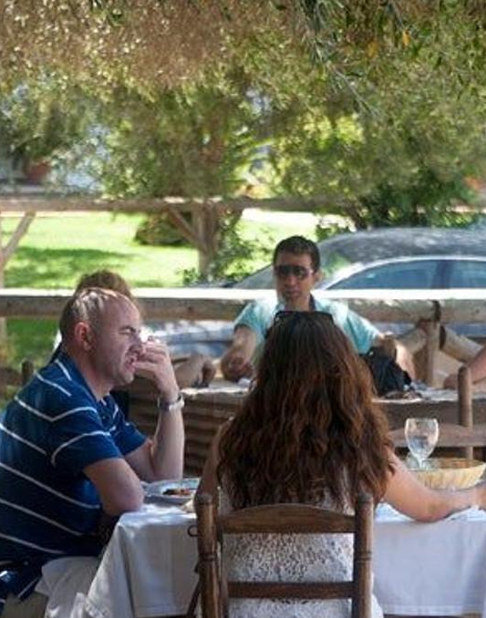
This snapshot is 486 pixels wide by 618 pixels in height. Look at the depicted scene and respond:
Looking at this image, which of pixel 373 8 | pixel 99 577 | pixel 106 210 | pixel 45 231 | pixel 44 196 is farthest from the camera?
pixel 45 231

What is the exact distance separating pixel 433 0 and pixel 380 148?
680 inches

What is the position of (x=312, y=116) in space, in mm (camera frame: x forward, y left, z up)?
(30067, -608, 1693)

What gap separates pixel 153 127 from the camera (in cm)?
3073

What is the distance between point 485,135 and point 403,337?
44.4 ft

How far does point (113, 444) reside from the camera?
988 centimetres

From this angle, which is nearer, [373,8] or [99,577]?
[99,577]

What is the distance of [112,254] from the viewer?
3958 cm

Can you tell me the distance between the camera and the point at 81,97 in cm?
3006

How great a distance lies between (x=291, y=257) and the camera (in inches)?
563

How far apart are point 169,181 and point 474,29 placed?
18164mm

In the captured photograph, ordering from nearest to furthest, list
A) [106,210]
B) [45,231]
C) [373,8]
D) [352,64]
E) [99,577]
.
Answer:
[99,577] → [373,8] → [352,64] → [106,210] → [45,231]

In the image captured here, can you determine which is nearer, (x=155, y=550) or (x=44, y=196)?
(x=155, y=550)

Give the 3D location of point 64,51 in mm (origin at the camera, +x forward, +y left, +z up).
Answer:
(18506, 966, 1391)

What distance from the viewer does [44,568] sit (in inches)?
386

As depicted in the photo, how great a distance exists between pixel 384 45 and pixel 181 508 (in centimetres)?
459

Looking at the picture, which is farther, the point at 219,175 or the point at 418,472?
the point at 219,175

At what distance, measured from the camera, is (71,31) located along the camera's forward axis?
17.7 m

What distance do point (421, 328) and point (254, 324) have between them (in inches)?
120

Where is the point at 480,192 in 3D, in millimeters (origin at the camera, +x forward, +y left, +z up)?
(35850, -2492, 1217)

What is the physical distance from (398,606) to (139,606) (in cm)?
72

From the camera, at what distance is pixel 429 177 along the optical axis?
31.7 metres

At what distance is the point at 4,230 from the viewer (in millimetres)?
44601
